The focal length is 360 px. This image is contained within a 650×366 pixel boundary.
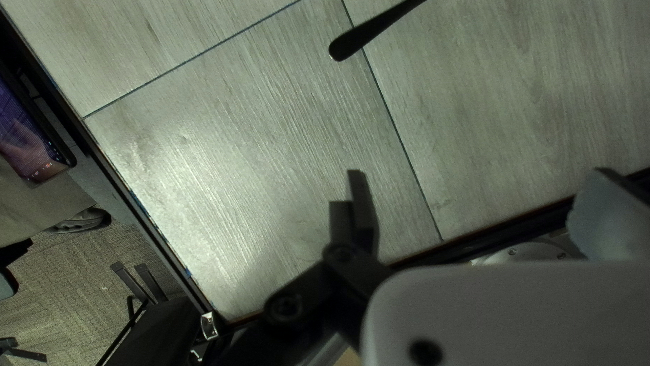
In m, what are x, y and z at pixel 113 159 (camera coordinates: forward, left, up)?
(0.417, 0.238, 0.025)

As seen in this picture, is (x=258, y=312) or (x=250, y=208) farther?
(x=258, y=312)

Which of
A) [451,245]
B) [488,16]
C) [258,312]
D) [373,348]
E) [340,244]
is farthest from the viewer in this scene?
[258,312]

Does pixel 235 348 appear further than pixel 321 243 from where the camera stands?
No

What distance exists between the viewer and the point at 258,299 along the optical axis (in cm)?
48.1

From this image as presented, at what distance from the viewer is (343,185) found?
41.3 centimetres

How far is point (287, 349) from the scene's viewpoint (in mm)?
92

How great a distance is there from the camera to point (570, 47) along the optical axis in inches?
13.65

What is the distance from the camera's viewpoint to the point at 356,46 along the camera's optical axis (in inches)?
13.94

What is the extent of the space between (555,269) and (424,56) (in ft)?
1.027

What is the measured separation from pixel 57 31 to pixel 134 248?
134.8 centimetres

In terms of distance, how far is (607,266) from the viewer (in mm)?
83

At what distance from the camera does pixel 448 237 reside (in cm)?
43.0

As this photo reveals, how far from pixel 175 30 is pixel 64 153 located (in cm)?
18.6

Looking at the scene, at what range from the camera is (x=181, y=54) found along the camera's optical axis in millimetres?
369

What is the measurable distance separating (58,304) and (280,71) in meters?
1.875

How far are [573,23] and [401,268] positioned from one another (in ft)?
1.007

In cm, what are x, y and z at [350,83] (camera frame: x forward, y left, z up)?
(37.0, -2.9, 9.9)

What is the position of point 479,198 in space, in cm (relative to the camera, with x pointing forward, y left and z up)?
(40.9, -17.7, -1.9)

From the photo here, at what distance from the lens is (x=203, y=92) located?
38.2cm

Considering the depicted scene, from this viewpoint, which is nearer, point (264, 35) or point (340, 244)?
point (340, 244)

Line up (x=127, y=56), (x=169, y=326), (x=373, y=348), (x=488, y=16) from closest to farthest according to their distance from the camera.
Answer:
(x=373, y=348) < (x=488, y=16) < (x=127, y=56) < (x=169, y=326)

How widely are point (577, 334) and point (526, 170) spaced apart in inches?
14.65
